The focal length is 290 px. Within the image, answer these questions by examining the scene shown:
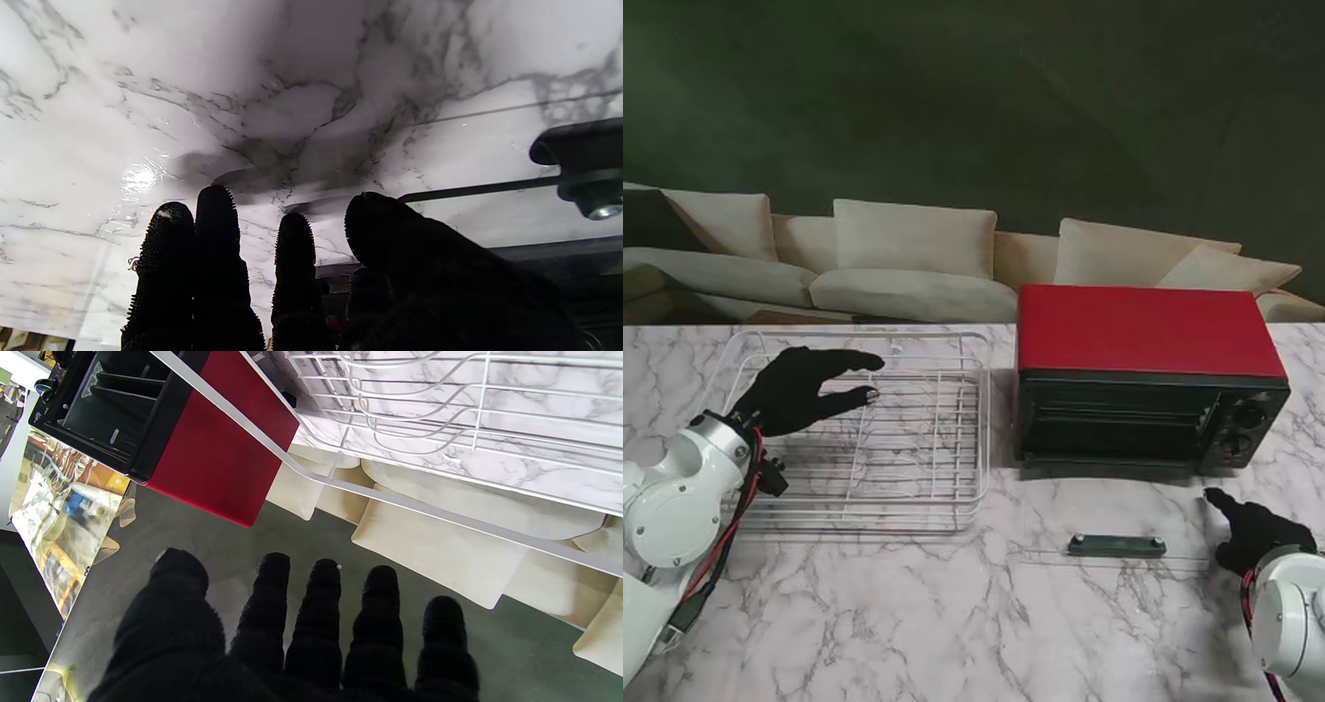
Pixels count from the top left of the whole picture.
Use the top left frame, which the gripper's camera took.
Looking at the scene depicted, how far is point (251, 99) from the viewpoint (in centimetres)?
10.1

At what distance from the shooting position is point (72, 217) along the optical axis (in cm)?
15.8

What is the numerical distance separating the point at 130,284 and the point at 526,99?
0.991 ft

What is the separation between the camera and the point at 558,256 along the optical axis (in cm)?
21.6

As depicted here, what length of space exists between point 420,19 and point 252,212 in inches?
4.70

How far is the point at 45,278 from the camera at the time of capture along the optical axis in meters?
0.23

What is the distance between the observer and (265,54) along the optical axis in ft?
0.29

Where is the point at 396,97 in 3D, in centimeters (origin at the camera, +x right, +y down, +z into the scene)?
(2.9, -2.7, 10.4)

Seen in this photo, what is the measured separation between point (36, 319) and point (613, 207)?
0.54 m

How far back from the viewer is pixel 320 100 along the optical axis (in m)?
0.10

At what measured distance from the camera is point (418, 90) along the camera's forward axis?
10.2cm

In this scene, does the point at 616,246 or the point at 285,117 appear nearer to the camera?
the point at 285,117

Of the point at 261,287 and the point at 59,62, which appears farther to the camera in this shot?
the point at 261,287

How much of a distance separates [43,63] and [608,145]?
200 mm

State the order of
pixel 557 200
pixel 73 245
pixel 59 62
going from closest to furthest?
pixel 59 62 < pixel 557 200 < pixel 73 245

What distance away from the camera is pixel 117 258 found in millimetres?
203

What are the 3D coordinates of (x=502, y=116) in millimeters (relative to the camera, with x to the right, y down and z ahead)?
(72, -22, 114)
